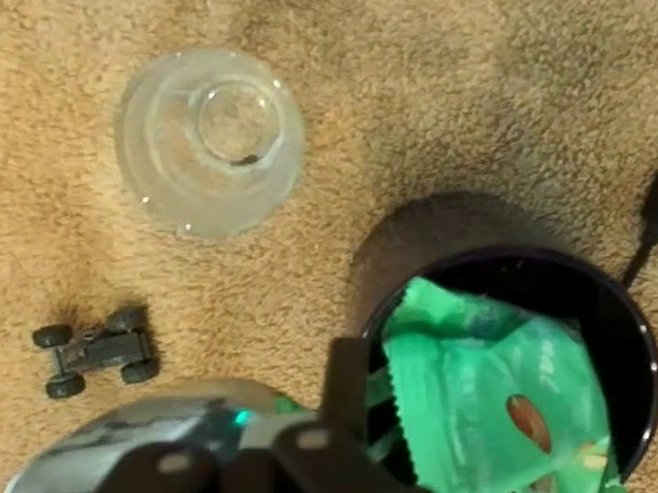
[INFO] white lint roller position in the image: Not visible.
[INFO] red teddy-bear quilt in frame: N.
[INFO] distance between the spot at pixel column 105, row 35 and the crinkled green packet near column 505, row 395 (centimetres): 18
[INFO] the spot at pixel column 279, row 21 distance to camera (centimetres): 28
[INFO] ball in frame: N.
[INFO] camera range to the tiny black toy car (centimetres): 30
